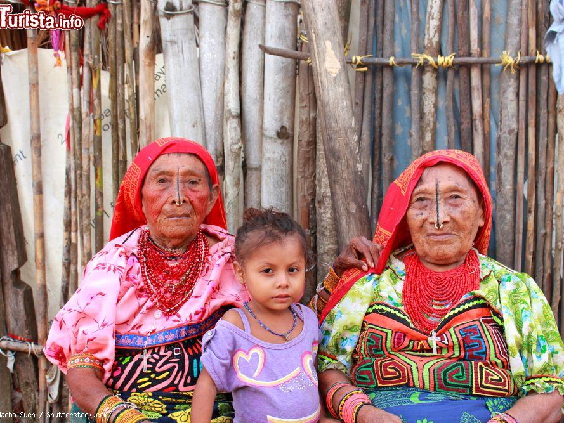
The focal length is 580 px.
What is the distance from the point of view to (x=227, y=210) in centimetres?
357

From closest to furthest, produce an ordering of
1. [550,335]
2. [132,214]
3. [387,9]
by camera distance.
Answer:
[550,335], [132,214], [387,9]

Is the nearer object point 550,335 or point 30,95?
point 550,335

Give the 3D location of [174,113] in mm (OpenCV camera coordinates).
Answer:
(-668, -605, 3553)

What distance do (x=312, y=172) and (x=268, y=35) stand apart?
0.88 metres

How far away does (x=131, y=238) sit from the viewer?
278 cm

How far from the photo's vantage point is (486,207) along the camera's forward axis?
2.58 m

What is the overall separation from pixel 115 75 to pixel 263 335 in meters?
2.25

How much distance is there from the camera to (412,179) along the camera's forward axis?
8.44 ft

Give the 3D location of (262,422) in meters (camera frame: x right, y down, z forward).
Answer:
(-0.08, 0.82, 2.24)

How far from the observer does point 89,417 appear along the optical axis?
256cm

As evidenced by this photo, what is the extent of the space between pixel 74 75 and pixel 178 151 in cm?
155

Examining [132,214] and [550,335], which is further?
[132,214]

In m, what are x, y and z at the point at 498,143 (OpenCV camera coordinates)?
(1.24, -0.39, 3.33)

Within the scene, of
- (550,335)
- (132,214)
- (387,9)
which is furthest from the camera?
(387,9)

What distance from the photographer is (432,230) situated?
2494mm

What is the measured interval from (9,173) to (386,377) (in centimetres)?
295

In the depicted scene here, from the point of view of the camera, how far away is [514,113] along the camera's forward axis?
129 inches

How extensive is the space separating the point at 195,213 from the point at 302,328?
739 millimetres

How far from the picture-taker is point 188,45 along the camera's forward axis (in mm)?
3573

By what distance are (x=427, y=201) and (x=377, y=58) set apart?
1250mm

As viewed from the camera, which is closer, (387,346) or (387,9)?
(387,346)

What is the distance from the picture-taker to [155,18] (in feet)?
12.0
